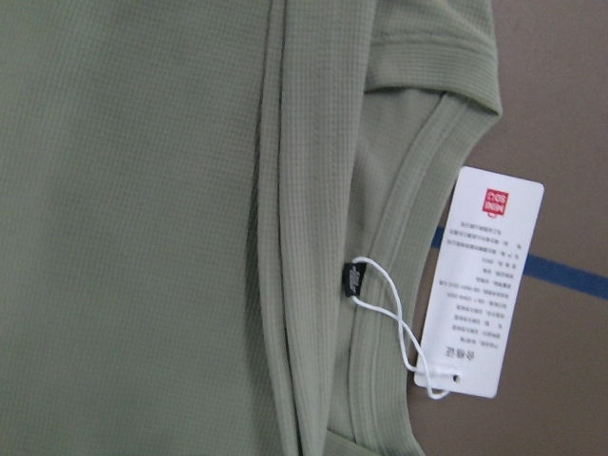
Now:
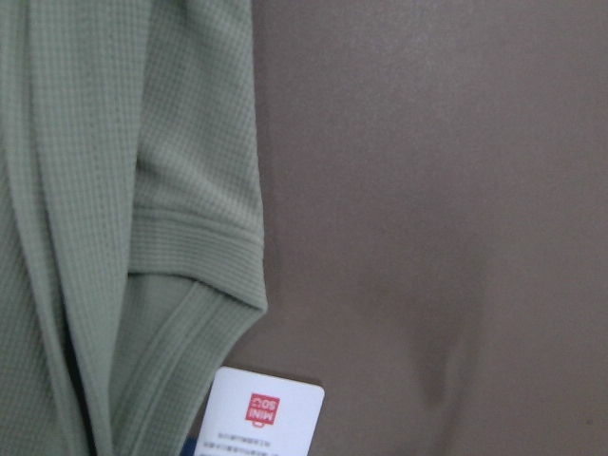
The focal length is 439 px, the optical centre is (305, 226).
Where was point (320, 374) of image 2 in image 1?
[541, 174]
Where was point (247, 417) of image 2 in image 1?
[483, 209]
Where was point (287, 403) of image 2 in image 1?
[514, 197]
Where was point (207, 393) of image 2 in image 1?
[453, 188]
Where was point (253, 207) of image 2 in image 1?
[488, 32]
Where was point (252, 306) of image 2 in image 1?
[491, 110]
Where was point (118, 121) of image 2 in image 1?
out of view
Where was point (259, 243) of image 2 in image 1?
[495, 59]
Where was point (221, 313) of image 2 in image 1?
[465, 120]
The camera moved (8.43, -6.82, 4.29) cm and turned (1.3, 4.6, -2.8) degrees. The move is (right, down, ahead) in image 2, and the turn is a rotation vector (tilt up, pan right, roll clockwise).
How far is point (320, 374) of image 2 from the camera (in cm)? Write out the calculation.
Same point in image 1: (541, 174)
Lens distortion: small
Corrected for the turn = (541, 174) rotated by (-1.3, -4.6, 2.8) degrees = (499, 196)
Shift in x = 499 − 320 = 179 px
Pixels from centre = 499 − 305 = 194 px
Depth = (focal length × move right − pixels from centre × move ahead) ÷ shift = (439 × 8.43 − 194 × 4.29) ÷ 179 = (3700.77 − 832.26) ÷ 179 = 2868.51 ÷ 179 = 16.0 cm
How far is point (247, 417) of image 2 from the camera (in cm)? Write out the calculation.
Same point in image 1: (483, 209)
Lens distortion: small
Corrected for the turn = (483, 209) rotated by (-1.3, -4.6, 2.8) degrees = (443, 227)
Shift in x = 443 − 247 = 196 px
Pixels from centre = 443 − 305 = 138 px
Depth = (focal length × move right − pixels from centre × move ahead) ÷ shift = (439 × 8.43 − 138 × 4.29) ÷ 196 = (3700.77 − 592.02) ÷ 196 = 3108.75 ÷ 196 = 15.9 cm
